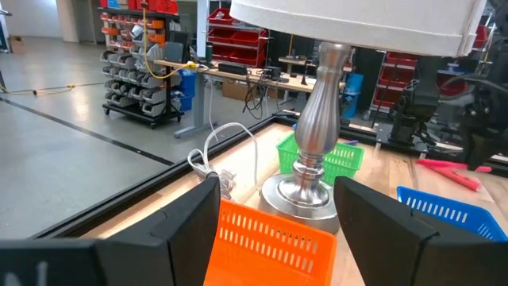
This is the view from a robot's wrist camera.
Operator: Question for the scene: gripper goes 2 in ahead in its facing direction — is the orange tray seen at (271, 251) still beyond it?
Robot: yes
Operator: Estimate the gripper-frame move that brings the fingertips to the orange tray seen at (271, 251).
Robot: right 0.3 in, then down 6.3 in, then forward 5.6 in
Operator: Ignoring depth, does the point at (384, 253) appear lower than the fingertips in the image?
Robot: yes
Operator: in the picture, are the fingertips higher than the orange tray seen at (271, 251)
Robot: yes
